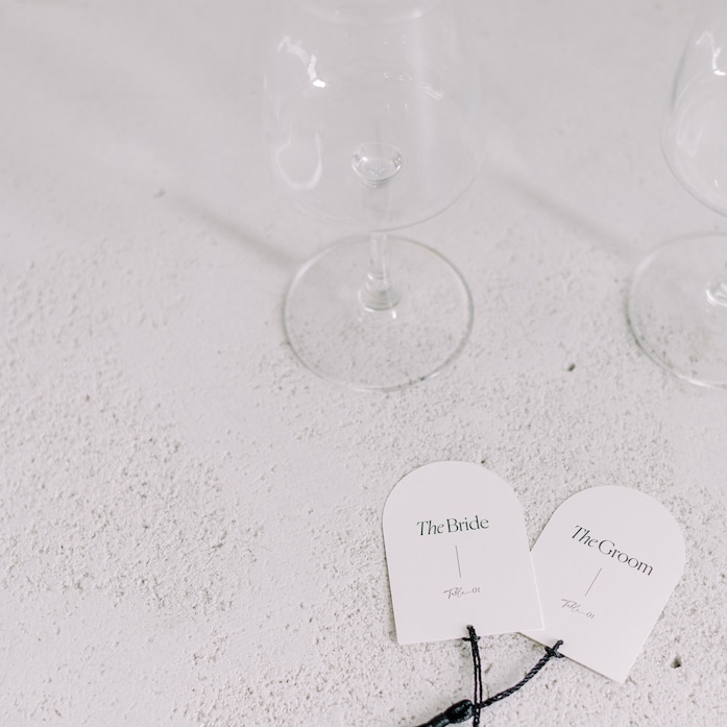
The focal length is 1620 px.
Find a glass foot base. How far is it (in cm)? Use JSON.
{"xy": [379, 331], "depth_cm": 65.5}
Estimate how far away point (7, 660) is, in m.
0.597
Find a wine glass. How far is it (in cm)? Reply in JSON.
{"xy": [372, 131], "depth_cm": 57.5}
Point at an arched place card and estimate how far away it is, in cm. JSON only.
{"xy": [605, 577], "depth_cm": 59.8}
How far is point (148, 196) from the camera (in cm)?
69.0
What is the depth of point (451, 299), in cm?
66.2
